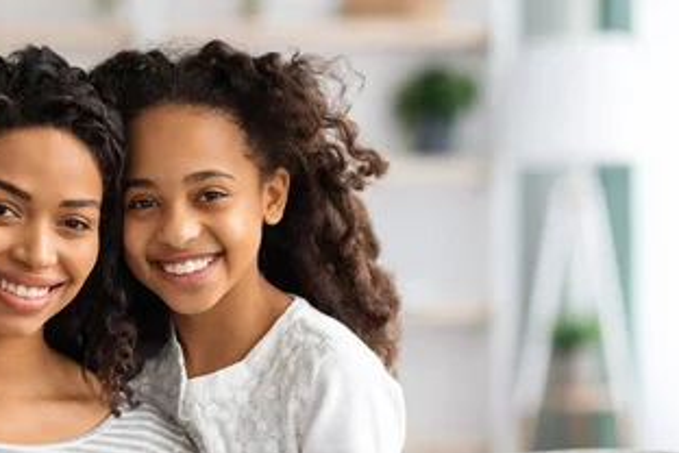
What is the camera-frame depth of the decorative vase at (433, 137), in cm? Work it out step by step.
Opposite edges: (412, 137), (454, 137)
Physical size parallel to the image plane ≈ 13.6 cm
Size in pixels = 454 − 412 = 42 px
Focal length ≈ 1840 px
Distance = focal length × physical size ÷ size in pixels = 1840 × 13.6 ÷ 42 = 595.8 cm
